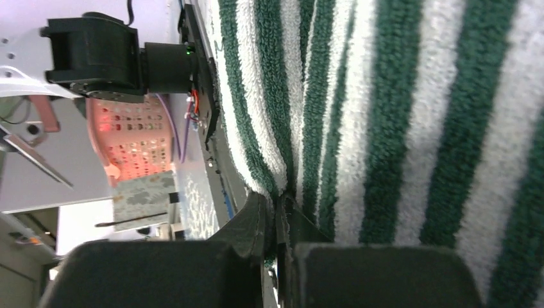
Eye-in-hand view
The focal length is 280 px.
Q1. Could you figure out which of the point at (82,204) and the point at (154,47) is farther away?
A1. The point at (82,204).

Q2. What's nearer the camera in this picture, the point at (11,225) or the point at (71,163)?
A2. The point at (71,163).

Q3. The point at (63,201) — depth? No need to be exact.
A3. Approximately 2.0 metres.

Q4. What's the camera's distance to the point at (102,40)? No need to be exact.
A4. Approximately 0.3 metres.

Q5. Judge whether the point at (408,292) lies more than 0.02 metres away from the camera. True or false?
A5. True.

